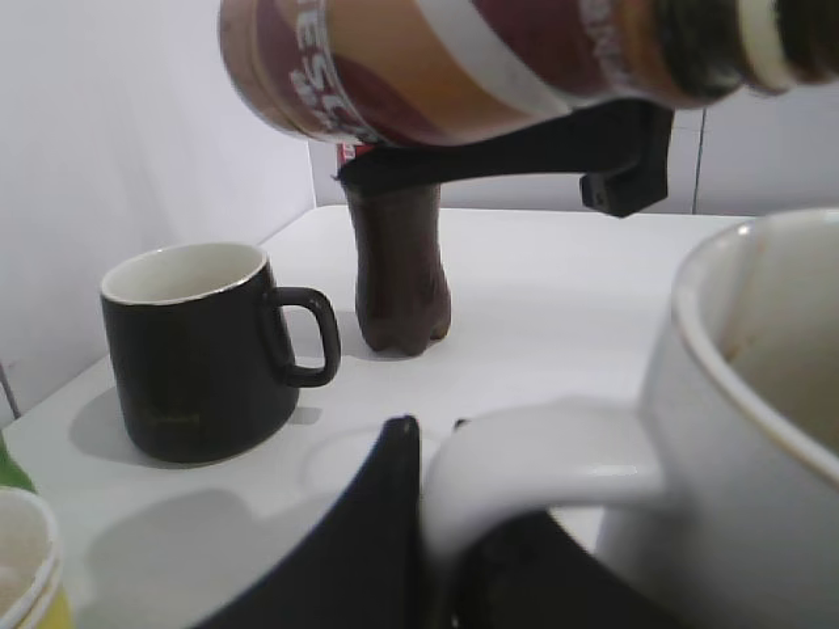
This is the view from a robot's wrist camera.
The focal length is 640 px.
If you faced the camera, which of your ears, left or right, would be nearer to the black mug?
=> right
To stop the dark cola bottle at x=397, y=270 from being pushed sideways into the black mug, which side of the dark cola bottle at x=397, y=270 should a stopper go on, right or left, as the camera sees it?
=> left
